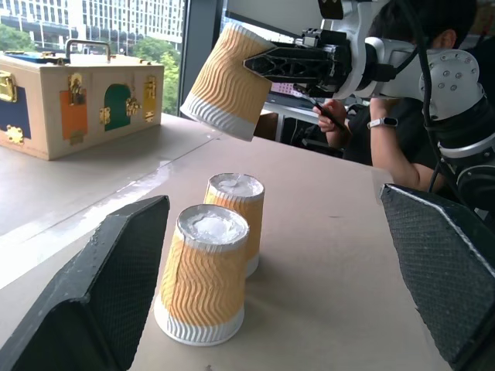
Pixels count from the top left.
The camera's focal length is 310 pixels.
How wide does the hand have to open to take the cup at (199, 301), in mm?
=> 60 millimeters
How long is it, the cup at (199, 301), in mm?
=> 102 millimeters
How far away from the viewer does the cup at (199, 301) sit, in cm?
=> 21.4 centimeters
